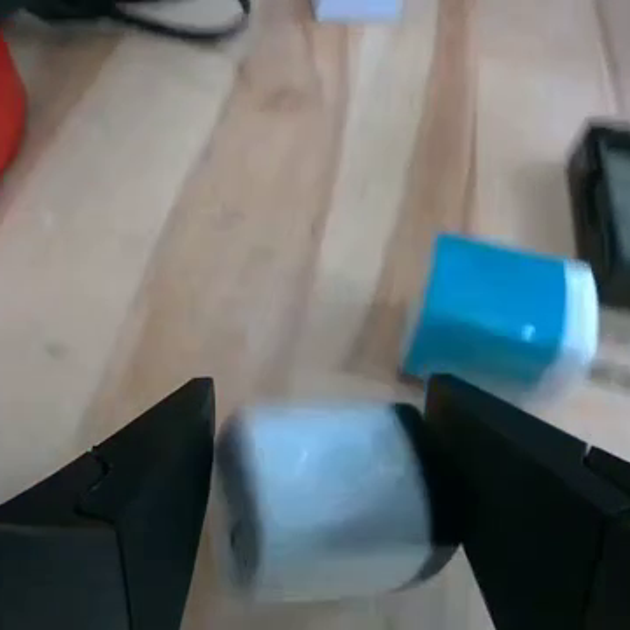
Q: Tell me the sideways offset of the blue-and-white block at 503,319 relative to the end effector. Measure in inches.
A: 1.3 to the right
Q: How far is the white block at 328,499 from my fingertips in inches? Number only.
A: 1.0
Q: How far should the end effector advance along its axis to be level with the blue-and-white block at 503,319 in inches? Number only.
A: 0.5
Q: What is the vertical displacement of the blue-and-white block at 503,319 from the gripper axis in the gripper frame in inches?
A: 0.5 up
